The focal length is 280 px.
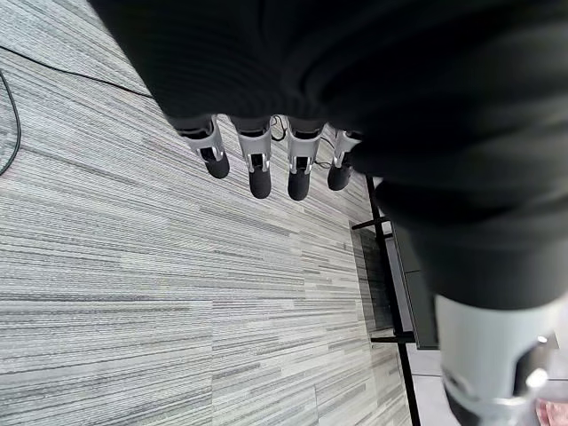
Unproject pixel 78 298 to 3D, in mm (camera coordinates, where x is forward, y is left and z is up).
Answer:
(505, 383, -126)

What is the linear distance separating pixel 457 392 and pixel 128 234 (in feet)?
2.154

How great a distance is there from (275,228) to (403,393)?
131.3 cm

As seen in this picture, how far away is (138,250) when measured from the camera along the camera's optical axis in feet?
1.999

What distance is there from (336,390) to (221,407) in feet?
1.822

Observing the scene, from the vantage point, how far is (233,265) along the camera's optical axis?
815 mm

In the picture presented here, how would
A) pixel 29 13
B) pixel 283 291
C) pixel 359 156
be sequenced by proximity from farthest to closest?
pixel 283 291 > pixel 29 13 > pixel 359 156

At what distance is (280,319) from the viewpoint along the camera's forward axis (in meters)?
0.920

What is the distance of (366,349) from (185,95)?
1.478 metres

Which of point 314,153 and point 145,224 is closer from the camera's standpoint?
point 314,153

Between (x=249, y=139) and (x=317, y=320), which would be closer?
(x=249, y=139)

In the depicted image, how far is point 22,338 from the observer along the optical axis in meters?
0.436

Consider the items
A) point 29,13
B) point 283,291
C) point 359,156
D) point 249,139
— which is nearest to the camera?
point 359,156

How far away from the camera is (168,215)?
68.6 centimetres

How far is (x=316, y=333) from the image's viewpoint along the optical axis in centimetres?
105.9

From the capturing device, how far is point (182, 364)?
0.631m

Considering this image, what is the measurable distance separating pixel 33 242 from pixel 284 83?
1.969 feet

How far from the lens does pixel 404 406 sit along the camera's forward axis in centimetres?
155.1

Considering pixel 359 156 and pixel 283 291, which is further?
pixel 283 291

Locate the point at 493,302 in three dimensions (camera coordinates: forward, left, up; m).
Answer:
(0.060, -0.044, -0.016)

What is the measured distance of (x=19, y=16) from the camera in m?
0.528

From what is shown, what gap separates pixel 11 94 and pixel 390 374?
1.792 metres

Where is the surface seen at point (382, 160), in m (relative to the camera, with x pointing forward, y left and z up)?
(0.063, -0.021, 0.016)
